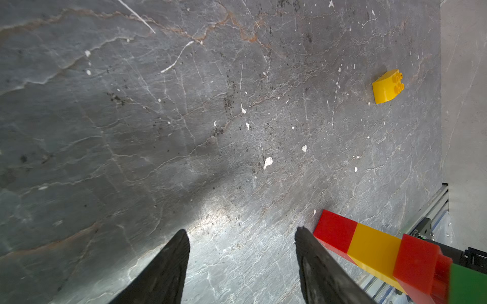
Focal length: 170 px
Relative to the hand, does the yellow brick near x=374, y=247 fall on the left or right? Tell me briefly.
Right, as far as I can tell.
would 5.9 cm of forward travel leave the gripper short of the yellow brick near x=374, y=247
Yes or no?
No.
in gripper frame, up/down to the yellow brick near x=374, y=247 (centimeters)? Roughly is fine. Tell me briefly.
Moving 6 cm down aligns it.
